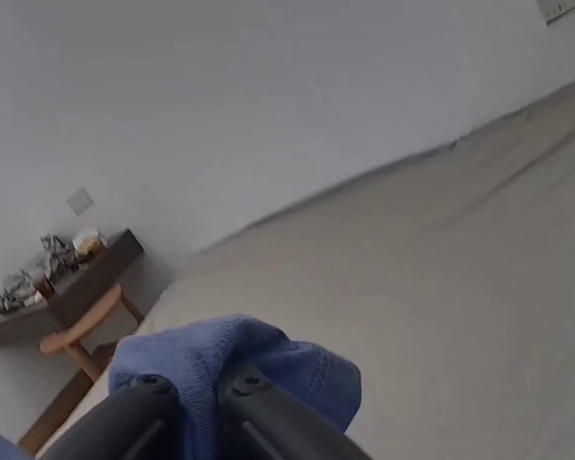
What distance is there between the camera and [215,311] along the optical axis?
4.169ft

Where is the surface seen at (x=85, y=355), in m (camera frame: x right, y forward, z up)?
(-0.765, 1.452, -0.515)

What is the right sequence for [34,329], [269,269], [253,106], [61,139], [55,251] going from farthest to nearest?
[55,251] → [61,139] → [34,329] → [253,106] → [269,269]

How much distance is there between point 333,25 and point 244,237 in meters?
0.888

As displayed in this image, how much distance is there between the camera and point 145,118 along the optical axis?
5.191ft

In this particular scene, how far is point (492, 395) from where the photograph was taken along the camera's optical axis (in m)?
0.555

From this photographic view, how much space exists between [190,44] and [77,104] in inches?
25.72

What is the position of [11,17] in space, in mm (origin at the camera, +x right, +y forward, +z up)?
(-1247, 1447, 980)

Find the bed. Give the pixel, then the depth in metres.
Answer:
(559, 266), 0.661 metres

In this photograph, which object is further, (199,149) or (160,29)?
(199,149)

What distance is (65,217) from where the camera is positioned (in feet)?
6.618

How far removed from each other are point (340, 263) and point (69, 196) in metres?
1.520

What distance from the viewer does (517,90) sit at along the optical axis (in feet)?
3.924

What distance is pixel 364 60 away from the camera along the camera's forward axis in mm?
1274

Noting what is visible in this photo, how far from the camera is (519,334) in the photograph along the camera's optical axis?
0.612m

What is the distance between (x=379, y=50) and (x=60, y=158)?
5.088 feet

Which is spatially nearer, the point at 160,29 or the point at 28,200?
the point at 160,29

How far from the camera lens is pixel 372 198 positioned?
4.408ft
